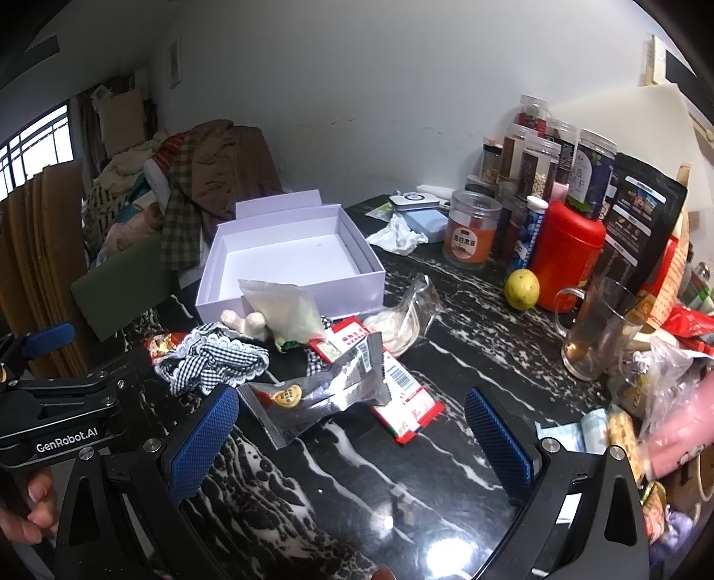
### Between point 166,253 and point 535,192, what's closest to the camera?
Point 535,192.

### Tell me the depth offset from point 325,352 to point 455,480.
Roughly -7.7 cm.

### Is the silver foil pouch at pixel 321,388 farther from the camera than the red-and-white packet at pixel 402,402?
Nope.

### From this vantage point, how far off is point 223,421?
Roughly 9.3 cm.

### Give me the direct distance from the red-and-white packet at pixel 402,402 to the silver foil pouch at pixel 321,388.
Roughly 8.4 cm.

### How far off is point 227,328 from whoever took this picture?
Roughly 24.0 cm.

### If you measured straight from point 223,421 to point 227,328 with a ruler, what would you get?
Roughly 16.3 cm.

